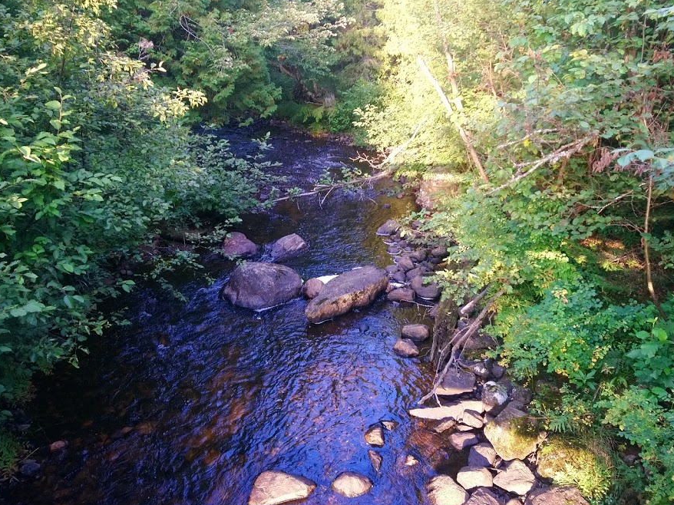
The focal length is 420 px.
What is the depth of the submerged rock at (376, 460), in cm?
589.1
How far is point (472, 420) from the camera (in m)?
6.279
